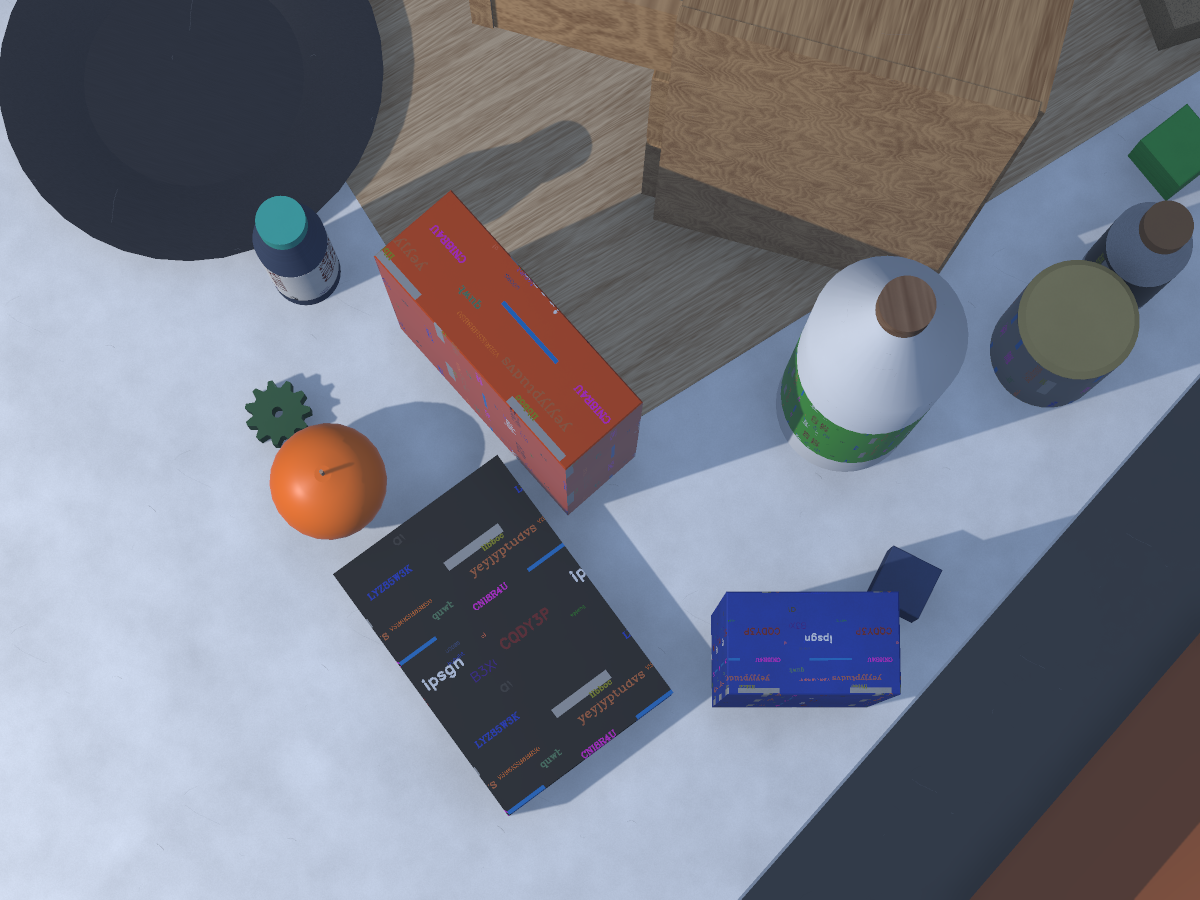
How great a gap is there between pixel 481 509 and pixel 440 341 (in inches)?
6.09

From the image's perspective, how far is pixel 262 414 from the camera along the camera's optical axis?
1.539 metres

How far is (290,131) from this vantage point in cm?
157.7

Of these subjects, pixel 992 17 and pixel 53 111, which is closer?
pixel 992 17

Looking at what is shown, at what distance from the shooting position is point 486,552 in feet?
4.961

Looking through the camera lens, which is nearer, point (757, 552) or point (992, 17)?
point (992, 17)

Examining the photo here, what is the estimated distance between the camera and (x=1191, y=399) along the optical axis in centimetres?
250.8

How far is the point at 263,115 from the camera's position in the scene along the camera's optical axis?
5.180 ft

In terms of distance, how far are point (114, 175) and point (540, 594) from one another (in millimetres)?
392

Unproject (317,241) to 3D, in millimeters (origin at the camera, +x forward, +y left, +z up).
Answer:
(1465, 172, 127)

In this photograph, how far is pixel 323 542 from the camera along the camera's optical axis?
5.060 ft

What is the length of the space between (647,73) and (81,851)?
0.620 metres

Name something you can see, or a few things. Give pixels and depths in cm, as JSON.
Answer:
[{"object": "bottle", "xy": [295, 251], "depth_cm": 145.2}, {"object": "can", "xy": [1064, 333], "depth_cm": 145.4}]

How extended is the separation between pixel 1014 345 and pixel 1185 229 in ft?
0.410

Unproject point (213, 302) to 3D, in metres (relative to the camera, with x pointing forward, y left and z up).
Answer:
(1.565, 0.251, 0.096)

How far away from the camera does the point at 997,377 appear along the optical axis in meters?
1.556

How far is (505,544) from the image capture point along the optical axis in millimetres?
1513

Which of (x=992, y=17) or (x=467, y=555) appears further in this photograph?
(x=467, y=555)
